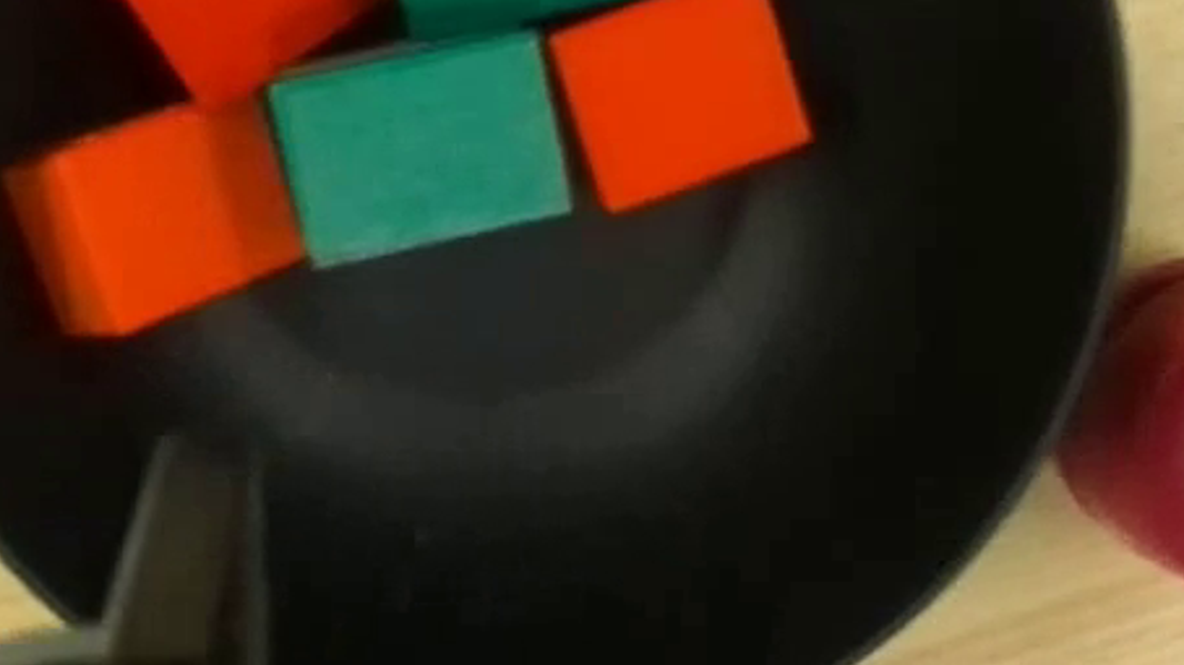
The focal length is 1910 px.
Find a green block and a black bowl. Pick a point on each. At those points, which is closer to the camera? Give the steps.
Green block: pixel (423, 149), depth ≈ 27.4 cm
Black bowl: pixel (642, 436), depth ≈ 32.7 cm
Depths: 27.4 < 32.7
Closer to the camera: green block
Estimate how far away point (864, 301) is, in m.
0.310
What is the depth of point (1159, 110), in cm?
32.3
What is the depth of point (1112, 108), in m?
0.258
